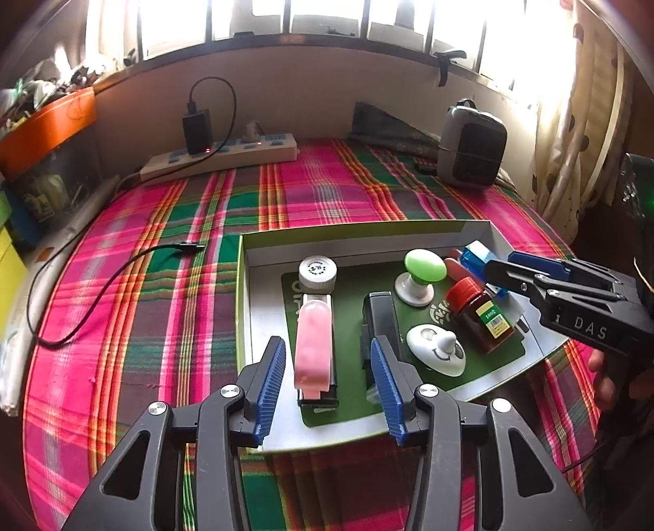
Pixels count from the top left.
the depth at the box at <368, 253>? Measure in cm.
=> The camera is 21.3 centimeters from the box at <368, 253>.
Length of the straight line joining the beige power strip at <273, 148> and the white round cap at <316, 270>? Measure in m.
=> Best guess: 0.253 meters.
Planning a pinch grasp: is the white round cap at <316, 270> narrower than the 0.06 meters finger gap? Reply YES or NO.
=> YES
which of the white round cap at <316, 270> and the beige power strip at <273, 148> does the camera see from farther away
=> I'd go with the beige power strip.
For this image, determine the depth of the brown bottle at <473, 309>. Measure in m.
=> The brown bottle at <473, 309> sits about 0.155 meters away.
